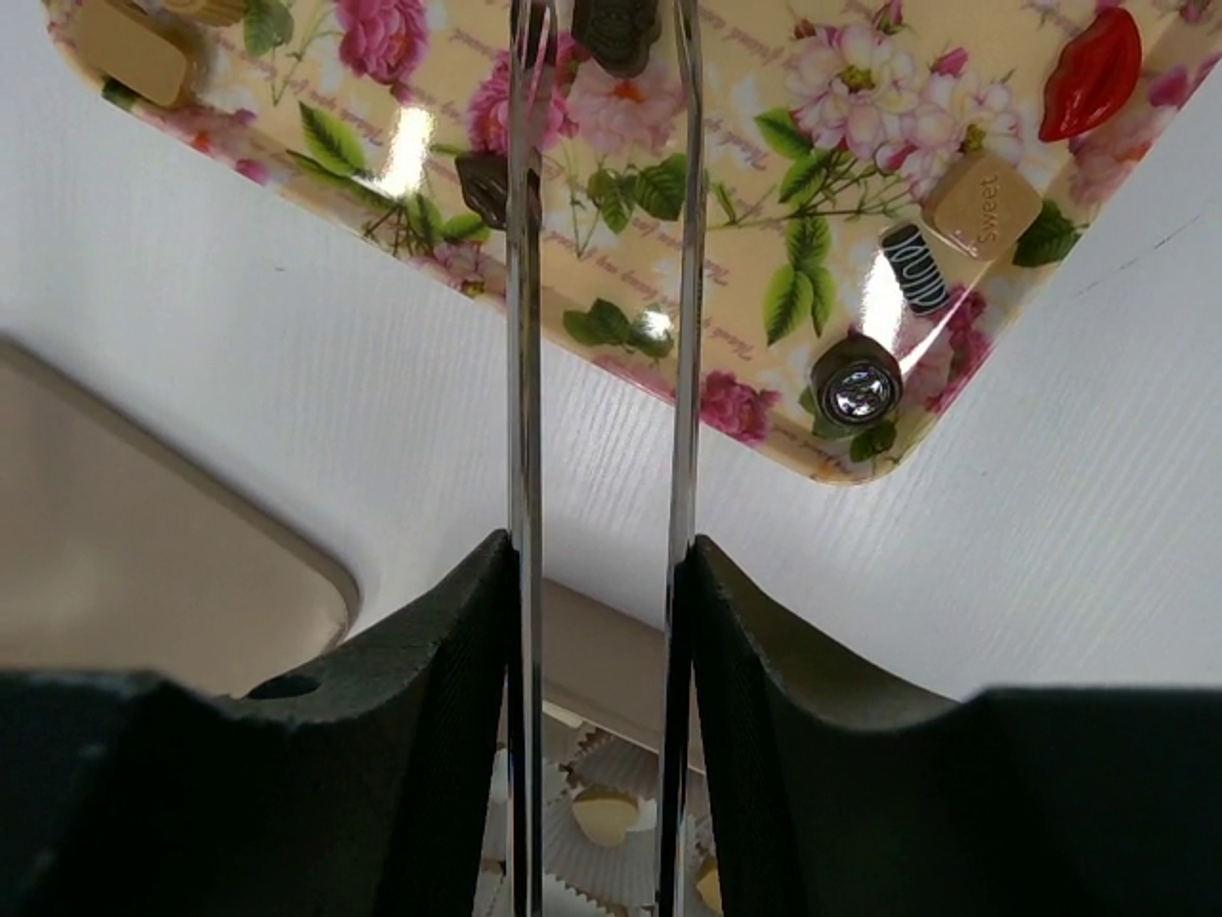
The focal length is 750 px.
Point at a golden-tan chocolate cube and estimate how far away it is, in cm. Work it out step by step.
Pixel: (982, 205)
Opposite edges: (945, 175), (1018, 237)
Span in pixels = √((1018 − 945)² + (237 − 175)²) = 96 px
Physical span ≈ 2.7 cm
Distance = focal length × physical span ÷ span in pixels = 750 × 2.7 ÷ 96 = 21.1 cm
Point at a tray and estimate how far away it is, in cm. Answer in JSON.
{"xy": [346, 104], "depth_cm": 22.9}
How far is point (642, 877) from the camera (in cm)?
32.3
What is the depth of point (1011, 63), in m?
0.203
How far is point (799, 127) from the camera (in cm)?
21.5
